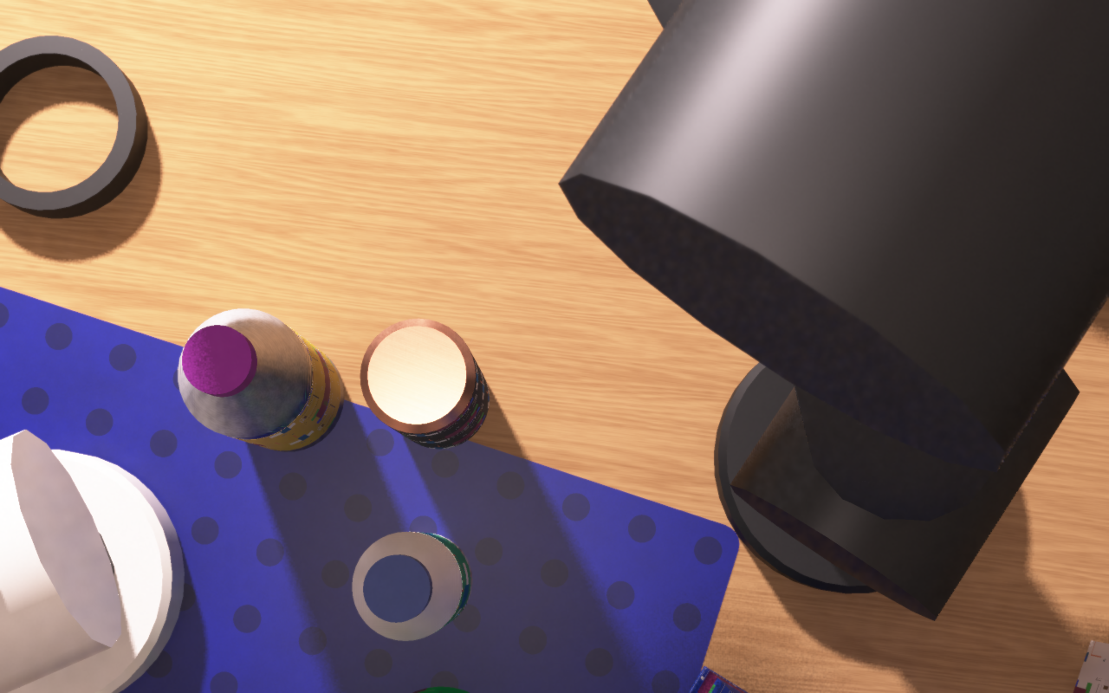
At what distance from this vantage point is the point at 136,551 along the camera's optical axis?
2.774ft

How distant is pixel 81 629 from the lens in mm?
694

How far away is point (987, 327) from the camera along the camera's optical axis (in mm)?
290

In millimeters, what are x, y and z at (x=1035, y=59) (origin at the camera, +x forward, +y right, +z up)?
(286, 83, 50)

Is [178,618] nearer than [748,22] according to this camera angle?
No

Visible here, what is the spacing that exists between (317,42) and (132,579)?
1.004 ft

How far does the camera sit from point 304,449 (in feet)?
2.900

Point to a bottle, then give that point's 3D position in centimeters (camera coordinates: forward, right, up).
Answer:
[411, 585], at (73.9, -6.4, -10.6)

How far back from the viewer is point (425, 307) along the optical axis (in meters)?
0.894

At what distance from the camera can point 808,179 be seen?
284 millimetres

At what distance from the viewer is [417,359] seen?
0.756 meters

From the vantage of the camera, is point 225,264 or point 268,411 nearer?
point 268,411

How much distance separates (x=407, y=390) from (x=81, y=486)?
0.206m

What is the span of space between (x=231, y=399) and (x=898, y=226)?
0.493 metres

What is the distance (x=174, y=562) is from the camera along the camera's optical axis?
857mm

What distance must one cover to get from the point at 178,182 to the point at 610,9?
0.255 m

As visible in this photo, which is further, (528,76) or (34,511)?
(528,76)

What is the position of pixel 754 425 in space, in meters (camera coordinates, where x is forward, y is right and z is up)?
(0.850, 0.102, -0.041)

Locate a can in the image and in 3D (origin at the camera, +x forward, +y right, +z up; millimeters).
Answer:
[424,384], at (754, -59, -17)
